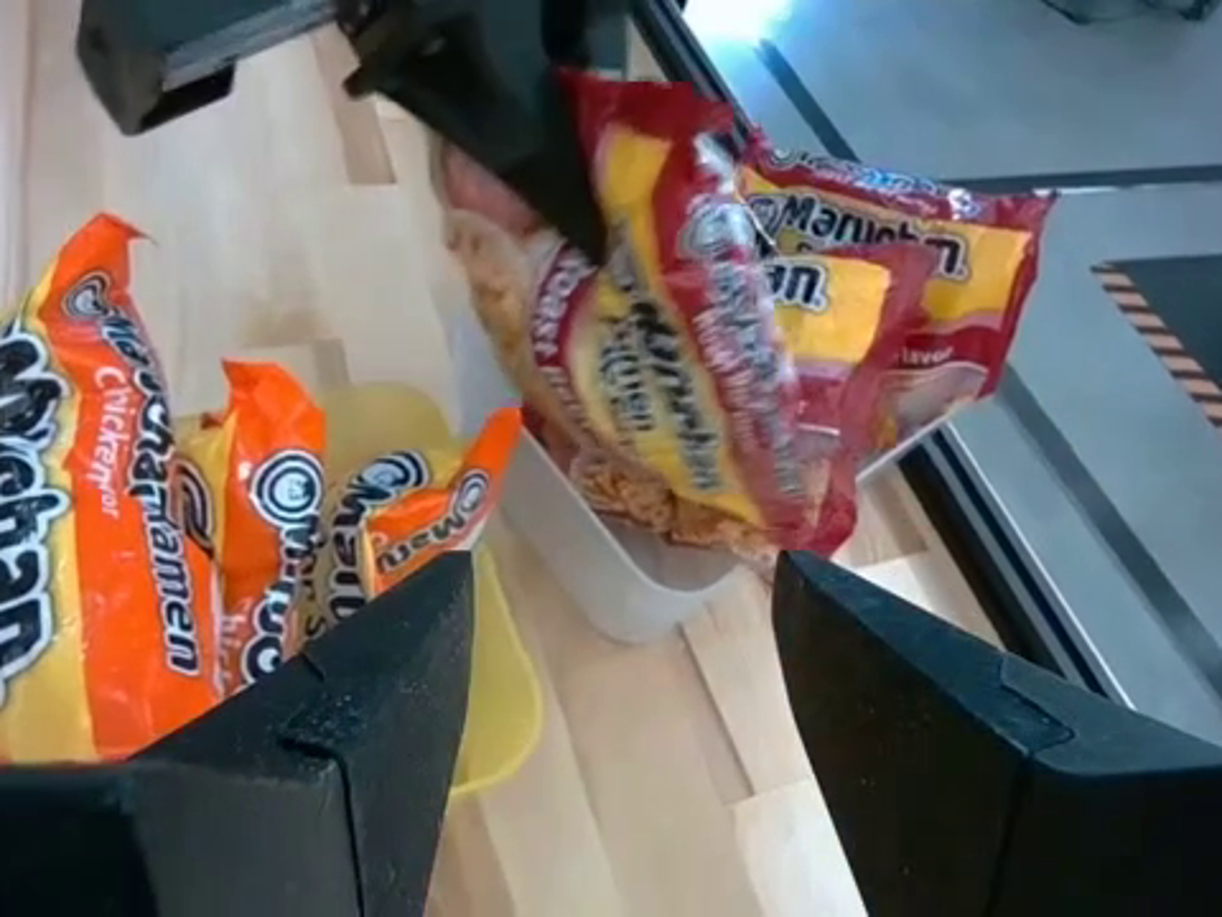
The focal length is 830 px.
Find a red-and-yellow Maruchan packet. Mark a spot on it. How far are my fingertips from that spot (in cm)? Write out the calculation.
Where the fingertips would meet: at (647, 601), depth ~ 10.9 cm
Red-and-yellow Maruchan packet: at (255, 444), depth ~ 15.9 cm
Forward = object depth - fingertip depth = 15.9 - 10.9 = 5.0 cm
Right of the fingertips ~ -7.0 cm
Down from the fingertips ~ -2.1 cm
Total distance = sqrt(forward**2 + right**2 + down**2) = sqrt(5.0**2 + (-7.0)**2 + (-2.1)**2) = 8.9 cm
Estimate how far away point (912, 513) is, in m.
0.36
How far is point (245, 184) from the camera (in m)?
0.39
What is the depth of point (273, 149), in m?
0.41
